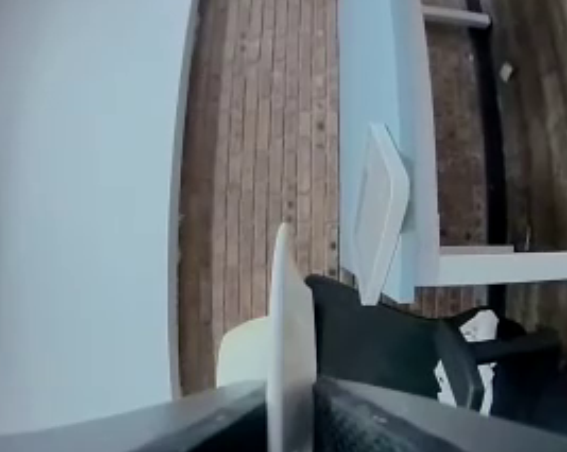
Operator: How far is the spot at (126, 329) from me, looking through this camera? In cm, please.
Robot: 123 cm.
Operator: Is the spot at (28, 209) in excess of 300 cm from the lens? Reply YES or NO.
Robot: NO.
Operator: Estimate the distance between the camera and the spot at (540, 408). In cm, please.
Robot: 45 cm.
